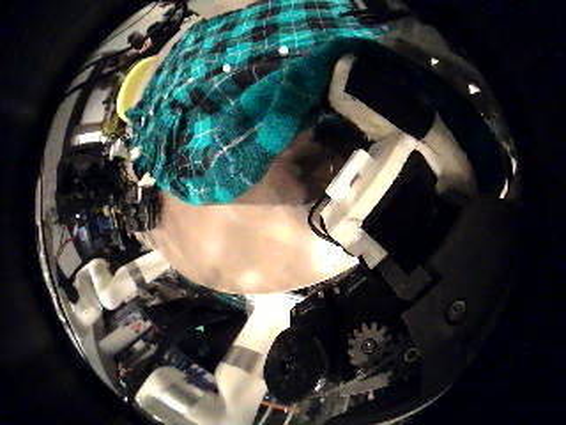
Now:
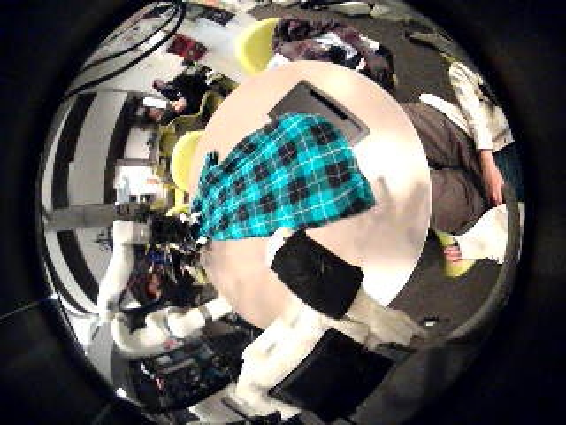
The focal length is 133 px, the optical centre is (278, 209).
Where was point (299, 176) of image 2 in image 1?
[272, 23]
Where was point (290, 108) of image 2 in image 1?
out of view
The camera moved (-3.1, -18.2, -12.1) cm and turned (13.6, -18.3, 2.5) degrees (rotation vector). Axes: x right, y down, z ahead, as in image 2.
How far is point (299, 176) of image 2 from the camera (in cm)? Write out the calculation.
Match in image 1: (272, 23)
Lens distortion: too large to triangulate
Estimated depth ≈ 25.3 cm
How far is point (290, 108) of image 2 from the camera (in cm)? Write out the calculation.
Match in image 1: out of view, so can't triangulate
Estimated depth ≈ 27.4 cm
